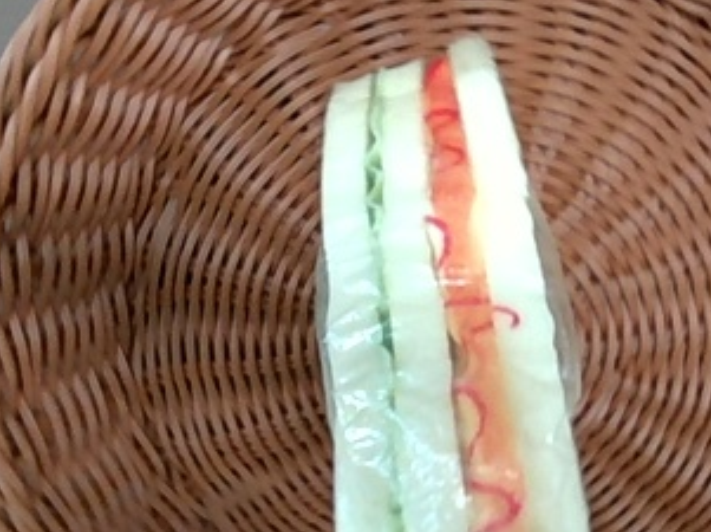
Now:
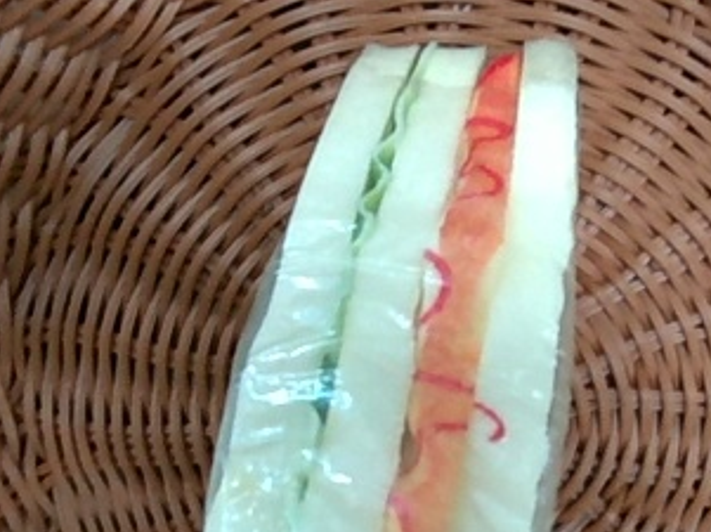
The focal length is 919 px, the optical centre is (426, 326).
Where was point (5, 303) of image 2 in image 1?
[124, 364]
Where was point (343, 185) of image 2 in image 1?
[351, 191]
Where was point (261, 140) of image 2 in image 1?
[276, 182]
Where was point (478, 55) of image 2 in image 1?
[417, 66]
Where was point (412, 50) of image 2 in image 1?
[368, 78]
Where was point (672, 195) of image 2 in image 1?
[597, 124]
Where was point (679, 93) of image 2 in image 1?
[577, 45]
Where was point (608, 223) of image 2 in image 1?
[555, 161]
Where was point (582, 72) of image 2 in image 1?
[499, 53]
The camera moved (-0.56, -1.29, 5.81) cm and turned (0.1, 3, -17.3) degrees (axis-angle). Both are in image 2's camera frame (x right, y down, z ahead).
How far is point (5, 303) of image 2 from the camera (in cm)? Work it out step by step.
In image 1: (124, 364)
Lens distortion: small
With the camera's turn undone = (124, 364) rotated by (-0.1, -3, 17.3) degrees = (73, 266)
Disparity in x = 73 - 5 = 68 px
Pixels from centre = 73 - 426 = -353 px
Depth = (focal length * move right - pixels from centre * move ahead) / disparity = (919 * (-0.56) - (-353) * 5.81) / 68 = (-514.64 - (-2050.93)) / 68 = 1536.29 / 68 = 22.6 cm
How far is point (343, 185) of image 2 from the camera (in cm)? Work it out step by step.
In image 1: (351, 191)
Lens distortion: small
With the camera's turn undone = (351, 191) rotated by (-0.1, -3, 17.3) degrees = (347, 169)
Disparity in y = 169 - 185 = -16 px
Pixels from centre = 169 - 326 = -157 px
Depth = (focal length * move down - pixels from centre * move ahead) / disparity = (919 * (-1.29) - (-157) * 5.81) / (-16) = (-1185.51 - (-912.17)) / (-16) = -273.34 / (-16) = 17.1 cm
